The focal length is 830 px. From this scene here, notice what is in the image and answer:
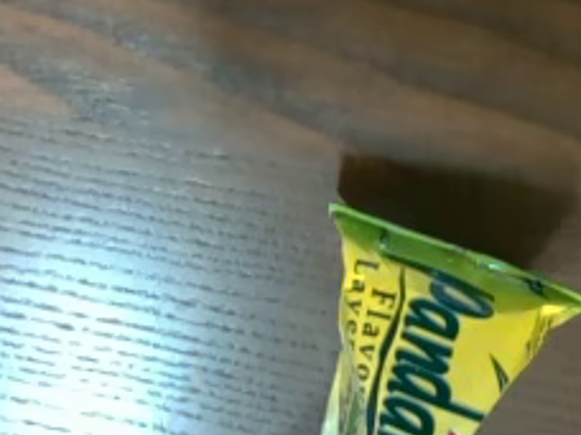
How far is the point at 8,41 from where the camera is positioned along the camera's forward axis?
0.185m

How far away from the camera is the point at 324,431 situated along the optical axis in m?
0.207

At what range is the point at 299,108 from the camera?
189 mm

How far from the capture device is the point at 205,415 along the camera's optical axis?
20.8 centimetres

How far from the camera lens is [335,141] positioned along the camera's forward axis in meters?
0.191

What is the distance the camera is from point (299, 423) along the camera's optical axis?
20.9 centimetres

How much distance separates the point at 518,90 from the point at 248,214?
0.068 meters

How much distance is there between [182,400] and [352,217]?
0.065 m

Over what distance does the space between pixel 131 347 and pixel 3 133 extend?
60 millimetres

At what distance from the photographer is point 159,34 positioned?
0.606 ft

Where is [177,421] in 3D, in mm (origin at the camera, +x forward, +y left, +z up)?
(209, 29, -50)

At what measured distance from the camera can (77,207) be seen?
19.5cm

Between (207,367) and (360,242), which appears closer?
(360,242)

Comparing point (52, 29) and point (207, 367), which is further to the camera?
point (207, 367)

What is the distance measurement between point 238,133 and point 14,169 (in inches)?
2.12

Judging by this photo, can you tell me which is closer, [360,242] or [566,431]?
[360,242]

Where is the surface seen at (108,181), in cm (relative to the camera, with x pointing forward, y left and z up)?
(19.3, 4.3, 0.9)

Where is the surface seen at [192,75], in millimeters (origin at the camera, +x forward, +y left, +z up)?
(187, 23, 33)

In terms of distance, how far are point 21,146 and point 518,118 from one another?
115 millimetres

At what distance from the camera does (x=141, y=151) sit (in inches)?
7.54

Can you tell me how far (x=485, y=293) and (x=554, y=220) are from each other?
35mm
